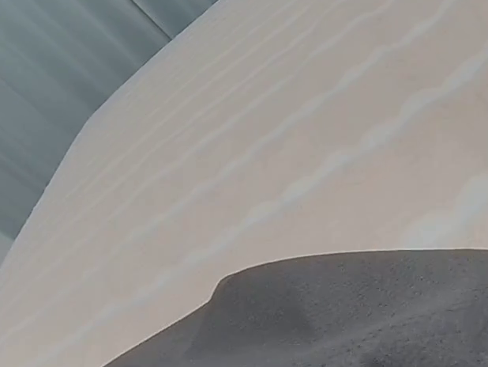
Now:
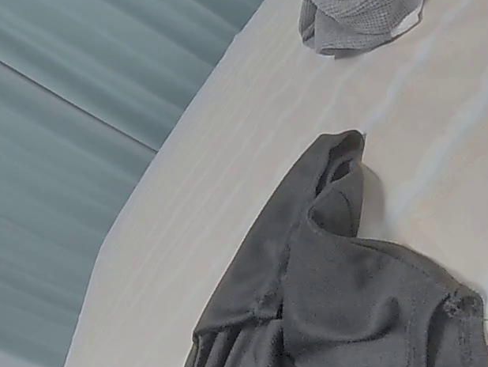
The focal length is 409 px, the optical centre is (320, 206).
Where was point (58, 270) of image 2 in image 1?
[38, 135]
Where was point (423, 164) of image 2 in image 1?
out of view
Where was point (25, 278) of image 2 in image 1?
[3, 136]
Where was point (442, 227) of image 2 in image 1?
out of view
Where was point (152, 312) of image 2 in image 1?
[134, 202]
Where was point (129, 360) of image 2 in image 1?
[90, 253]
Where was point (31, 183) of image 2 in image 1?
[33, 38]
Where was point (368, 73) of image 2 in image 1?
out of view
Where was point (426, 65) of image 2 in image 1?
out of view
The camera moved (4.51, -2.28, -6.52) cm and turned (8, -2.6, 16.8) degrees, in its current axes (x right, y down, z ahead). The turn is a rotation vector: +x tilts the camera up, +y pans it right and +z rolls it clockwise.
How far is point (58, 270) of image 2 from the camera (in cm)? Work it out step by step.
Same point in image 1: (38, 135)
Lens distortion: too large to triangulate
Depth by eye ≈ 178.0 cm
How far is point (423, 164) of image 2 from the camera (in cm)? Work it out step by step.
Same point in image 1: out of view, so can't triangulate
Depth by eye ≈ 20.7 cm
